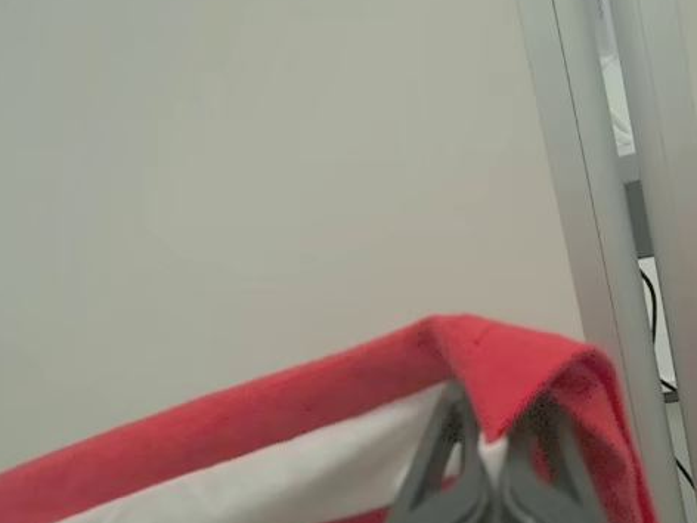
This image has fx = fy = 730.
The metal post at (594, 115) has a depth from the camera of 14.4 inches.
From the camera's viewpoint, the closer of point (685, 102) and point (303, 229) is point (685, 102).
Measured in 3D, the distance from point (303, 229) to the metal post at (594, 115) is 7.0 inches.
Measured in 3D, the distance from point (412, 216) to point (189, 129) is 5.8 inches.
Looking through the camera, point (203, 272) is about 18.5 inches away.
